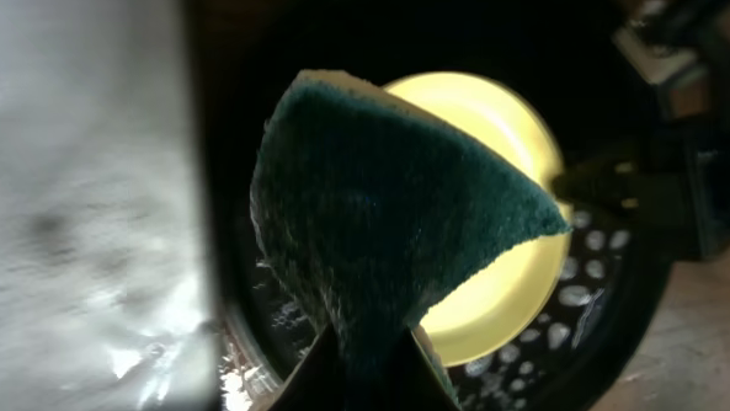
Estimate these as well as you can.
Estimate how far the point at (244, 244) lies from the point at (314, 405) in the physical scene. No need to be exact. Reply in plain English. The point at (314, 405) and the point at (244, 244) sit about 0.18 m from each other.
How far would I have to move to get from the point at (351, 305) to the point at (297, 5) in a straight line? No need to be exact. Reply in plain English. A string stretched from the point at (351, 305) to the point at (297, 5) would measure 0.20 m.
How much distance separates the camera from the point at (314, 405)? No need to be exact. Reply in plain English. The point at (314, 405) sits 0.06 m from the camera.
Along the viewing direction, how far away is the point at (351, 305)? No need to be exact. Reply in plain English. Looking through the camera, the point at (351, 305) is about 0.08 m away.
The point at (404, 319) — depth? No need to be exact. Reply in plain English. The camera sees the point at (404, 319) at a depth of 0.08 m.
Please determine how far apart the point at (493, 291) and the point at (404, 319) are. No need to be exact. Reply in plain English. The 3D distance between the point at (493, 291) and the point at (404, 319) comes to 0.23 m.
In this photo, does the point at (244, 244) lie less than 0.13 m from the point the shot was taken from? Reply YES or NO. NO
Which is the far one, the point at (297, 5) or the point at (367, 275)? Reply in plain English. Looking at the point at (297, 5) and the point at (367, 275), the one further back is the point at (297, 5).
